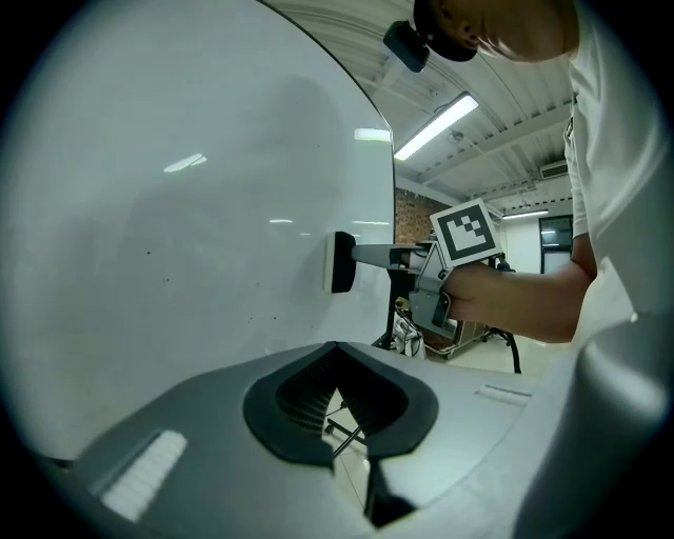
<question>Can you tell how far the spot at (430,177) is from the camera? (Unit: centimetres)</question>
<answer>Approx. 271.4 centimetres.</answer>
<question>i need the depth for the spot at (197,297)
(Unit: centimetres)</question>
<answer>Approx. 13.4 centimetres.</answer>
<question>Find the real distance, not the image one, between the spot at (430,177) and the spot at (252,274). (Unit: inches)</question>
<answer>Approx. 146.2 inches.</answer>
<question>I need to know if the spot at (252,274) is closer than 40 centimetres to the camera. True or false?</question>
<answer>True.</answer>
